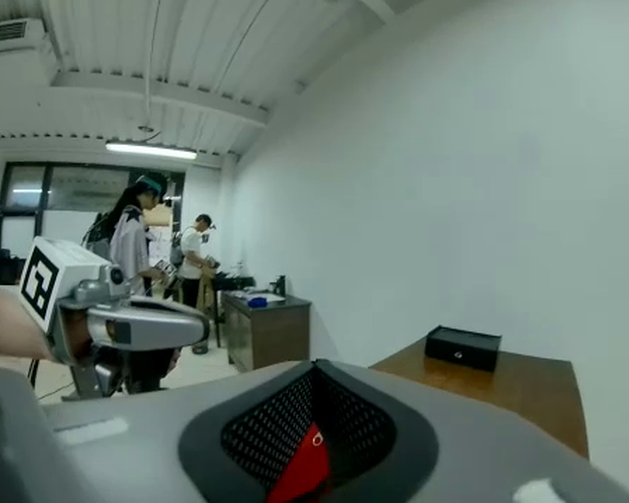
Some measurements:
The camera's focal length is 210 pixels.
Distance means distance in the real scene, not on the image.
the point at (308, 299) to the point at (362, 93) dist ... 149.5 centimetres
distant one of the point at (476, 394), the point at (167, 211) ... the point at (167, 211)
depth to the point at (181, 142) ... 292.8 centimetres
